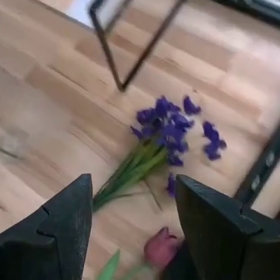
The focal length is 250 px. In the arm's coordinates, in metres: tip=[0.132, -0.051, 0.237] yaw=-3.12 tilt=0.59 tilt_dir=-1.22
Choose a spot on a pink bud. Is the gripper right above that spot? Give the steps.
Pink bud: pixel (159, 248)
Going straight down, the gripper lands at: (160, 188)
Offset right in the picture ≈ -0.003 m
Offset up in the picture ≈ -0.075 m
Picture right, in the arm's axes = (cos(yaw), sin(yaw)) = (cos(-3.12), sin(-3.12)) = (-1.000, -0.022)
Picture up, in the arm's axes = (-sin(yaw), cos(yaw)) = (0.022, -1.000)
Move = offset right × picture right + offset up × picture up = -0.003 × (-1.000, -0.022) + (-0.075) × (0.022, -1.000) = (0.001, 0.075) m
New position = tip + move = (0.132, -0.051) + (0.001, 0.075) = (0.133, 0.024) m
Distance to move = √(0.001² + 0.075²) = 0.075 m
Lined up (within 0.02 m)? 0.075 ≥ 0.02, so no
